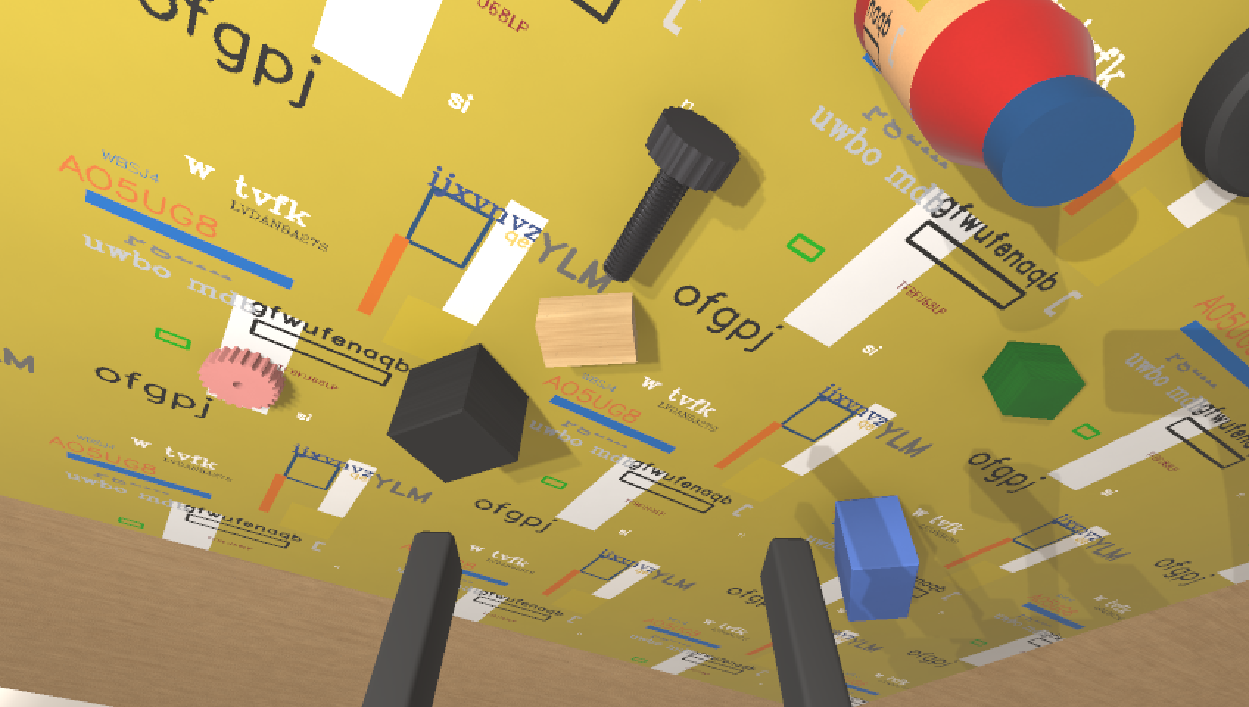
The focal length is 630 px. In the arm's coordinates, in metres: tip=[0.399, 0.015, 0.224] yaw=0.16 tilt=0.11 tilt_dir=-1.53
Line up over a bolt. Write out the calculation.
Bolt: at (690, 164)
Spot straight below the gripper: (628, 106)
Gap right in the image ~ 0.025 m
Gap up in the image ~ -0.006 m
Image right, in the arm's axes = (cos(yaw), sin(yaw)) = (cos(0.16), sin(0.16)) = (0.987, 0.159)
Image up, in the arm's axes = (-sin(yaw), cos(yaw)) = (-0.159, 0.987)
Move = gap right * image right + gap up * image up = 0.025 * (0.987, 0.159) + (-0.006) * (-0.159, 0.987) = (0.026, -0.002) m
Goal = tip + move = (0.399, 0.015) + (0.026, -0.002) = (0.425, 0.013) m
Distance to move = sqrt(0.026**2 + (-0.002)**2) = 0.026 m
Lined up before the move (within 0.02 m)? 0.026 >= 0.02, so no
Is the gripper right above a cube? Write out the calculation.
Cube: at (1033, 380)
Spot straight below the gripper: (628, 106)
Gap right in the image ~ 0.231 m
Gap up in the image ~ -0.134 m
Image right, in the arm's axes = (cos(yaw), sin(yaw)) = (cos(0.16), sin(0.16)) = (0.987, 0.159)
Image up, in the arm's axes = (-sin(yaw), cos(yaw)) = (-0.159, 0.987)
Move = gap right * image right + gap up * image up = 0.231 * (0.987, 0.159) + (-0.134) * (-0.159, 0.987) = (0.249, -0.096) m
Goal = tip + move = (0.399, 0.015) + (0.249, -0.096) = (0.648, -0.081) m
Distance to move = sqrt(0.249**2 + (-0.096)**2) = 0.267 m
Lined up (within 0.02 m)? 0.267 >= 0.02, so no
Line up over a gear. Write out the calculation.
Gear: at (242, 377)
Spot straight below the gripper: (628, 106)
Gap right in the image ~ -0.235 m
Gap up in the image ~ -0.174 m
Image right, in the arm's axes = (cos(yaw), sin(yaw)) = (cos(0.16), sin(0.16)) = (0.987, 0.159)
Image up, in the arm's axes = (-sin(yaw), cos(yaw)) = (-0.159, 0.987)
Move = gap right * image right + gap up * image up = -0.235 * (0.987, 0.159) + (-0.174) * (-0.159, 0.987) = (-0.204, -0.209) m
Goal = tip + move = (0.399, 0.015) + (-0.204, -0.209) = (0.195, -0.194) m
Distance to move = sqrt((-0.204)**2 + (-0.209)**2) = 0.292 m
Lined up before the move (within 0.02 m)? 0.292 >= 0.02, so no
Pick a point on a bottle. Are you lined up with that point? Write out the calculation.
Bottle: at (1002, 90)
Spot straight below the gripper: (628, 106)
Gap right in the image ~ 0.099 m
Gap up in the image ~ 0.054 m
Image right, in the arm's axes = (cos(yaw), sin(yaw)) = (cos(0.16), sin(0.16)) = (0.987, 0.159)
Image up, in the arm's axes = (-sin(yaw), cos(yaw)) = (-0.159, 0.987)
Move = gap right * image right + gap up * image up = 0.099 * (0.987, 0.159) + 0.054 * (-0.159, 0.987) = (0.089, 0.069) m
Goal = tip + move = (0.399, 0.015) + (0.089, 0.069) = (0.488, 0.084) m
Distance to move = sqrt(0.089**2 + 0.069**2) = 0.113 m
Lined up (within 0.02 m)? 0.113 >= 0.02, so no
